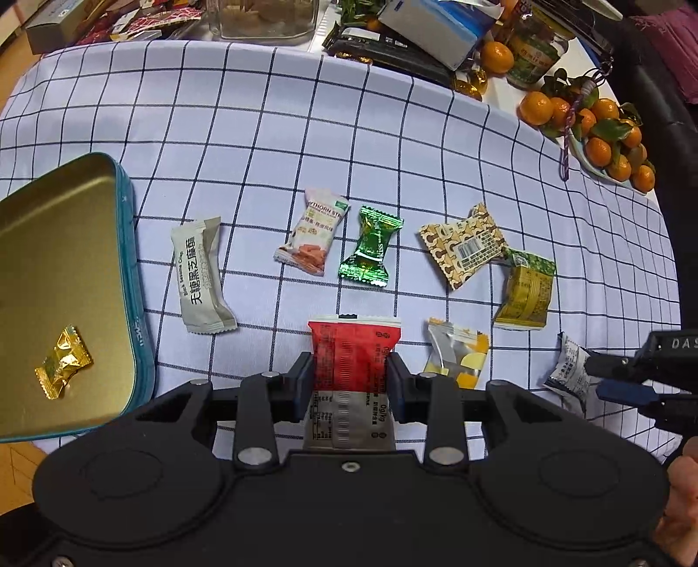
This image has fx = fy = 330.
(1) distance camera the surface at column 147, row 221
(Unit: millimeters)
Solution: 213mm.
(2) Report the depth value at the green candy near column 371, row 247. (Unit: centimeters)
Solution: 22.2cm.
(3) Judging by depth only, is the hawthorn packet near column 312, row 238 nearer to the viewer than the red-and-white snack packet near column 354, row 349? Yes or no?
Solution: No.
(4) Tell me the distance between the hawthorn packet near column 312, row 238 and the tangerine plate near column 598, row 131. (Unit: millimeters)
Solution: 394mm.
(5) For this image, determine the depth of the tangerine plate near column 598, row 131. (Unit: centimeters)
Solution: 29.9cm.
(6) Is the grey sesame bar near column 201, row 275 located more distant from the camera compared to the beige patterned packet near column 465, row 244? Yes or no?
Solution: No.
